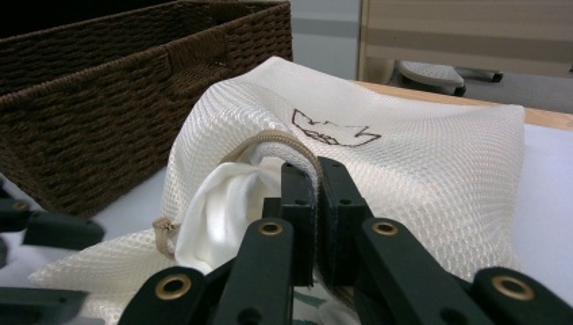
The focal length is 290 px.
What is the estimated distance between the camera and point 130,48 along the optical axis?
0.49 metres

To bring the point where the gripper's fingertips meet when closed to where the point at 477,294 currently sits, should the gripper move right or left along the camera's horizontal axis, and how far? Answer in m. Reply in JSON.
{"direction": "right", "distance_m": 0.028}

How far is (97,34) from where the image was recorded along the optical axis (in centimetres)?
44.7

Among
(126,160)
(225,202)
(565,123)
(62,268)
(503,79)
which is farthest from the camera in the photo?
(503,79)

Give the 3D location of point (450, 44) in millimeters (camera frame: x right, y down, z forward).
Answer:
(676, -487, 1190)

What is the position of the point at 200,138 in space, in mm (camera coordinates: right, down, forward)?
(-41, -12, 144)

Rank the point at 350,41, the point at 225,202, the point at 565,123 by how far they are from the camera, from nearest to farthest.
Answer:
the point at 225,202 → the point at 565,123 → the point at 350,41

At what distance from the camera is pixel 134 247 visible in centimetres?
16.7

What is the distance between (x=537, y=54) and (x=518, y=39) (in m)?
0.09

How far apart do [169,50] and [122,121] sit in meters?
0.08

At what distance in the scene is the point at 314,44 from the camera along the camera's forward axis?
148.8cm

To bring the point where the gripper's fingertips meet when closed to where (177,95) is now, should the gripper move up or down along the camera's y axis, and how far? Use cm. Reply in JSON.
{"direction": "up", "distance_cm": 8.0}

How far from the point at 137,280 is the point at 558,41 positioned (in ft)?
4.65

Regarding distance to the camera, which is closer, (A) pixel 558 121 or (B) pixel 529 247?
(B) pixel 529 247

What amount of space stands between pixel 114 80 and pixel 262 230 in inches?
9.82

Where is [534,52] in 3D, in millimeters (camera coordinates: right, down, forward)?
(907, -404, 1059)

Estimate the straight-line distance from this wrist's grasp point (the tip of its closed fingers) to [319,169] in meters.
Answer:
0.02

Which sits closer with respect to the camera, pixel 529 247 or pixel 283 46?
pixel 529 247

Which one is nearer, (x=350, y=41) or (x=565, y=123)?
(x=565, y=123)

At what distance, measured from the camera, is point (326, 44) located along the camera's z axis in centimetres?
145.3

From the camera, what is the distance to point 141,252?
0.547 feet

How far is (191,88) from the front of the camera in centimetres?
32.3

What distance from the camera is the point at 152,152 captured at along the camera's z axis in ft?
1.00

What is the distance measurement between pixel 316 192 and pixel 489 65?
1388 millimetres

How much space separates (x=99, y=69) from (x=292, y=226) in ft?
0.82

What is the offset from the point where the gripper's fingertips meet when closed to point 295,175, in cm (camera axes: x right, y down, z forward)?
(-0.6, -0.4, -1.6)

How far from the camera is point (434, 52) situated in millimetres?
1237
